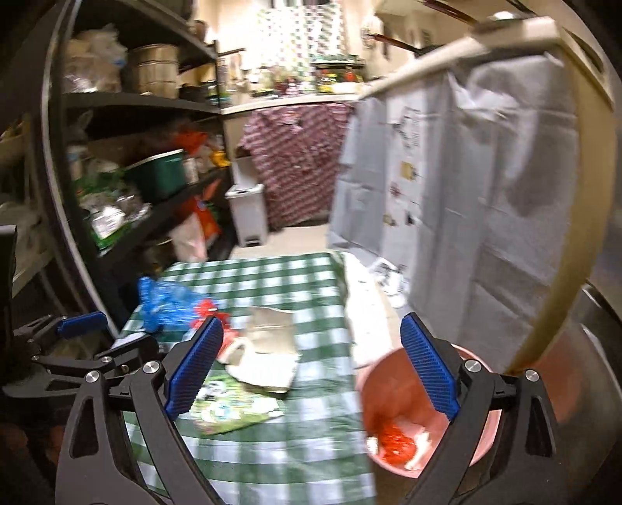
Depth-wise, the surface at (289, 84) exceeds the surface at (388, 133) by 70.1 centimeters.
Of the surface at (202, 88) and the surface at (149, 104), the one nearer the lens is the surface at (149, 104).
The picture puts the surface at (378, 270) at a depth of 100.0 centimeters.
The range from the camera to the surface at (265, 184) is 125.1 centimeters.
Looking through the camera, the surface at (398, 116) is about 68.6 centimeters away.
